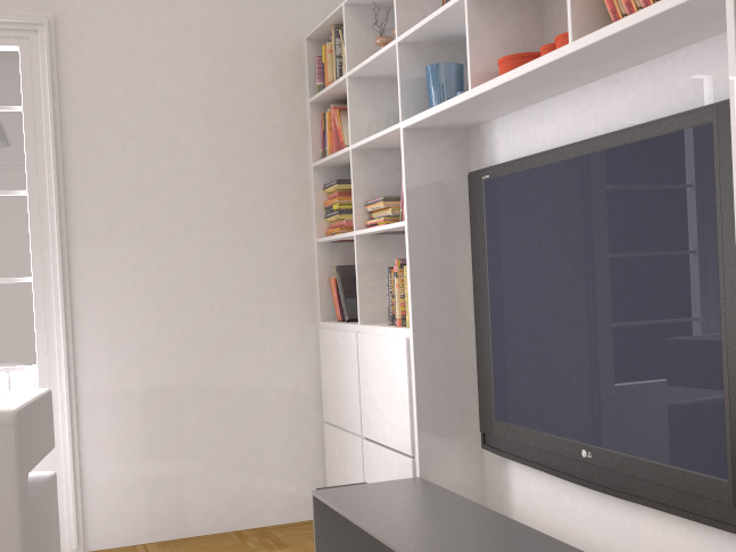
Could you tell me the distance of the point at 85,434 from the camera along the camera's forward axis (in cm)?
488

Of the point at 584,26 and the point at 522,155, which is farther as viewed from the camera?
the point at 522,155

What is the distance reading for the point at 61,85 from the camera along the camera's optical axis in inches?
192

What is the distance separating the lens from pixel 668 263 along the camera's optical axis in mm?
2655

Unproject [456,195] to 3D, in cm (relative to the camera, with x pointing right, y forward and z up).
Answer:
(36, 403, 32)

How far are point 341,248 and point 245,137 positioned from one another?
2.44ft

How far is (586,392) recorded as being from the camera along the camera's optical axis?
3.09 m

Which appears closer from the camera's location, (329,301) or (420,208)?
(420,208)

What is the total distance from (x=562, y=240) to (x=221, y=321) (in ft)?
7.70

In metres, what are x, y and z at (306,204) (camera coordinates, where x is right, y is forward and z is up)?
(-0.31, 5.24, 0.37)

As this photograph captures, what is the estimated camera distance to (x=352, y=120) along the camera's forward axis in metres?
4.61

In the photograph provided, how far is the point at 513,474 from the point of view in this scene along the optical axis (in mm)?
3790

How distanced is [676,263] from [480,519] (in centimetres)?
109

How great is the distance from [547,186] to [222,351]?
91.8 inches

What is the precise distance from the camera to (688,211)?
256cm

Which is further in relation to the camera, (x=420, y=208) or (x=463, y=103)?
(x=420, y=208)

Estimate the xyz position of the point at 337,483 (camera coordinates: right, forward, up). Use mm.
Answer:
(-151, 5026, -1031)

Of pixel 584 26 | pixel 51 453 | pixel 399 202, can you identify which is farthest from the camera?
pixel 51 453

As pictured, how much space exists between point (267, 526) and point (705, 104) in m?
3.37

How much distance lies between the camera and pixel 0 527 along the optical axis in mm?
3508

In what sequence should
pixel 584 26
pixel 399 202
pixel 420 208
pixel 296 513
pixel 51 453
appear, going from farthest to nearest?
pixel 296 513 > pixel 51 453 > pixel 399 202 > pixel 420 208 > pixel 584 26

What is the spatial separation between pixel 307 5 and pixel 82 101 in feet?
4.04

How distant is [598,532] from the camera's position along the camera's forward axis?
3209 millimetres
